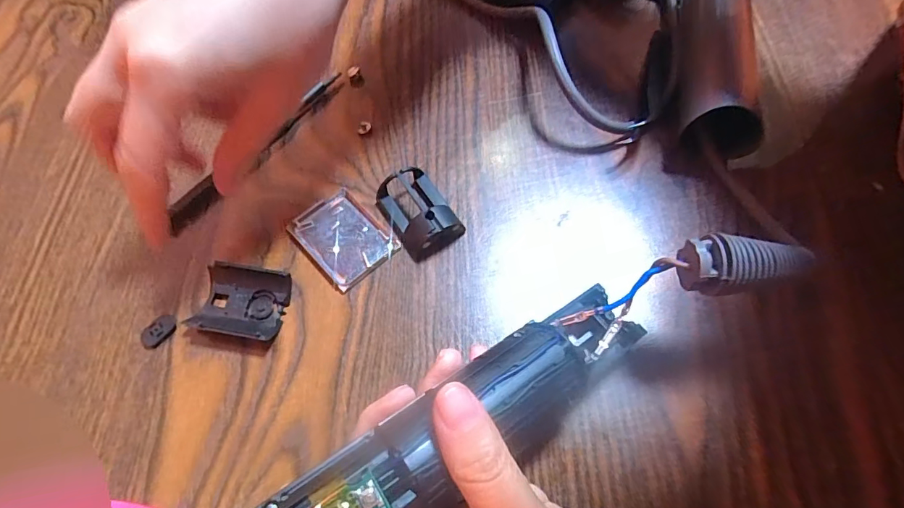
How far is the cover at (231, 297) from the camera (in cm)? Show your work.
Edge pixels: (183, 321), (275, 338)
Physical size ~ 4.5 cm
Size in pixels = sqrt((275 - 183)**2 + (338 - 321)**2) = 94 px
Focal length ~ 460 px
Distance = focal length * physical size / size in pixels = 460 * 4.5 / 94 = 22.0 cm
